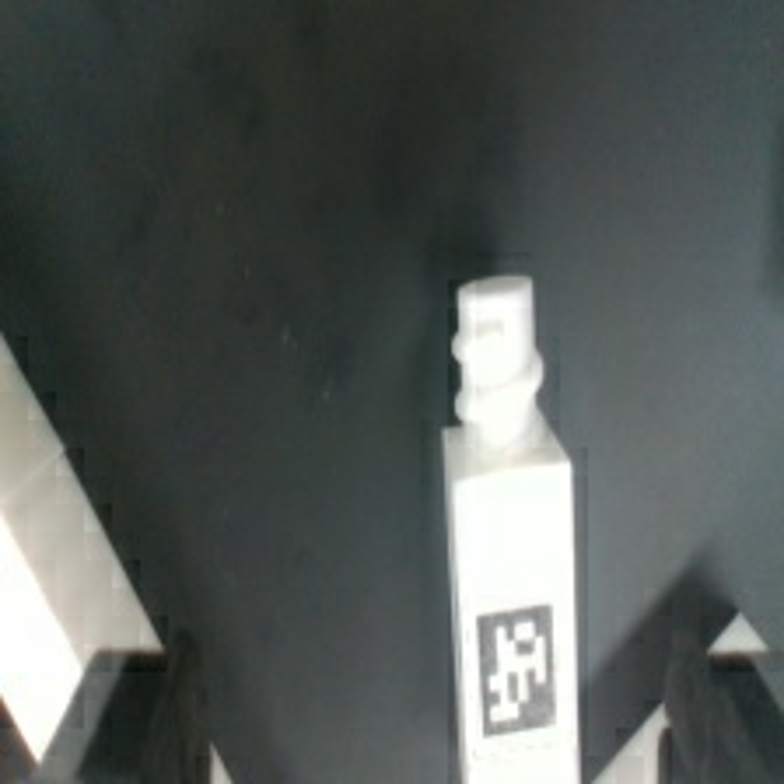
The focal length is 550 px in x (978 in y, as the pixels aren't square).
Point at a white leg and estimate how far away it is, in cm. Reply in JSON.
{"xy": [512, 561], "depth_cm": 14.4}
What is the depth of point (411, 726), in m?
0.178
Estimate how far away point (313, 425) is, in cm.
16.9
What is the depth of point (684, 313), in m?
0.165
